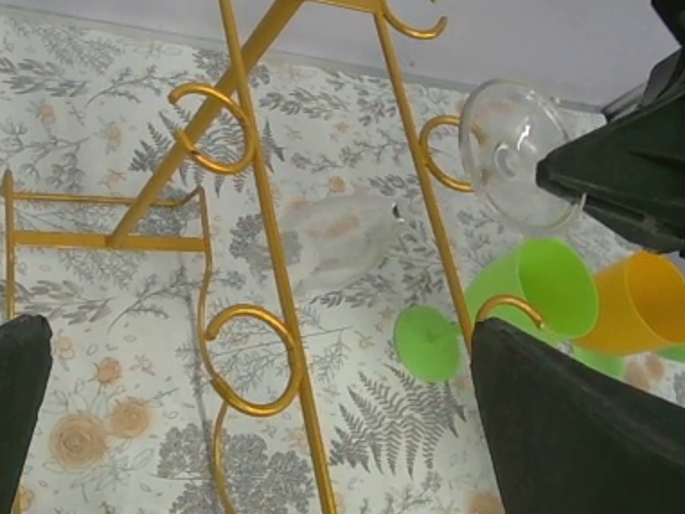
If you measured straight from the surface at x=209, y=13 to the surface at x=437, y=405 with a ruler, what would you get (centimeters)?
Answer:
42.9 cm
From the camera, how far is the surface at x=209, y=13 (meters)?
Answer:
0.658 m
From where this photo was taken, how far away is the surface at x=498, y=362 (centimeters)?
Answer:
13.7 cm
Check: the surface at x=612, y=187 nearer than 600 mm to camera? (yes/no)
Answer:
Yes
